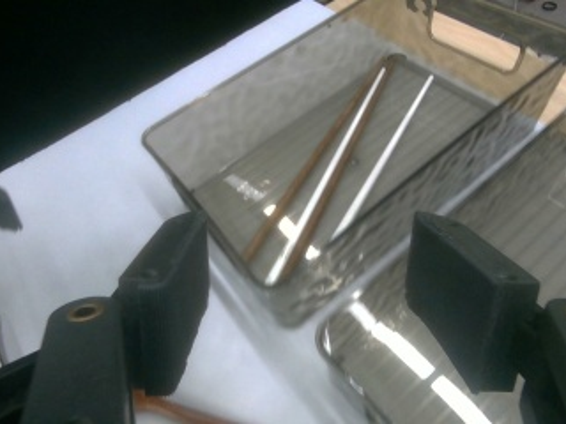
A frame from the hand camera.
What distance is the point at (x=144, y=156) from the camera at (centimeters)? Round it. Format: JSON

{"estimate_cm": 36}

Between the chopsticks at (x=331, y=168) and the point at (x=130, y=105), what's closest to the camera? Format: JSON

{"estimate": "chopsticks at (x=331, y=168)"}

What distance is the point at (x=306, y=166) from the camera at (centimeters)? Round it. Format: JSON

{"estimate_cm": 32}

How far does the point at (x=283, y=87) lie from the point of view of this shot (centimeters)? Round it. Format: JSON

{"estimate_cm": 32}

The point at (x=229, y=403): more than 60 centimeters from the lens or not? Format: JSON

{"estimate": false}

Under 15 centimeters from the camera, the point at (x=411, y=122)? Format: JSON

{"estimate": false}

